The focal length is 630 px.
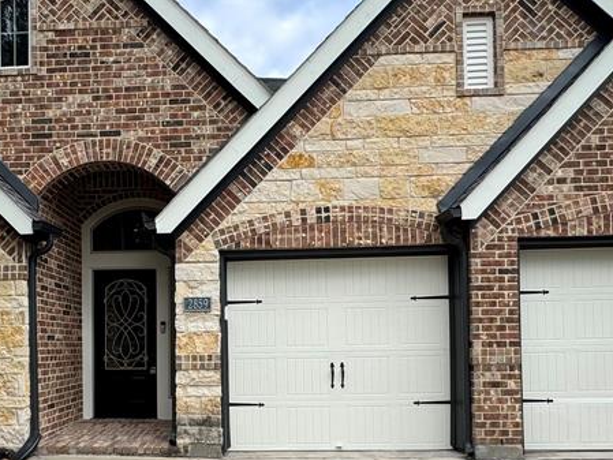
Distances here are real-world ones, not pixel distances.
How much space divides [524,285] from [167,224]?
414cm

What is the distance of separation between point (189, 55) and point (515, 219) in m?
4.51

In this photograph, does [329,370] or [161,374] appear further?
[161,374]

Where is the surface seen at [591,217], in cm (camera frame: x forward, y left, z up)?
(752, -305, 7)

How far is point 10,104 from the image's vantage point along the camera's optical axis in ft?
27.0

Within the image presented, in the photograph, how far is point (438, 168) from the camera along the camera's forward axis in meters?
7.91

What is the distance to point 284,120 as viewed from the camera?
7.65m

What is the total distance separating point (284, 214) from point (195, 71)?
2.46 m

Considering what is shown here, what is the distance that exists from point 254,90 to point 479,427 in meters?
4.87

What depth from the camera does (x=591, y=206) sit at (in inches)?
297

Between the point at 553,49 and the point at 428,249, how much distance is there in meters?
2.96

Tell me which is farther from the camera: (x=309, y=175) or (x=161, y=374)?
(x=161, y=374)

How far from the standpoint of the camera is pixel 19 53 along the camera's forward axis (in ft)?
27.8

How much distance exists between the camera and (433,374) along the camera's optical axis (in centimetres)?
756

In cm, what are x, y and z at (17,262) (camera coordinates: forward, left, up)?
(706, 339, -37)

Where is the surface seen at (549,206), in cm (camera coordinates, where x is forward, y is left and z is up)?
(751, -260, 19)

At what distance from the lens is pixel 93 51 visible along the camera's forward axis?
27.8 feet

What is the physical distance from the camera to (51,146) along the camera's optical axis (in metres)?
8.17

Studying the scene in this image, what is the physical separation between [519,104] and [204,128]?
152 inches

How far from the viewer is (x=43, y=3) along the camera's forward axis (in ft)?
28.0
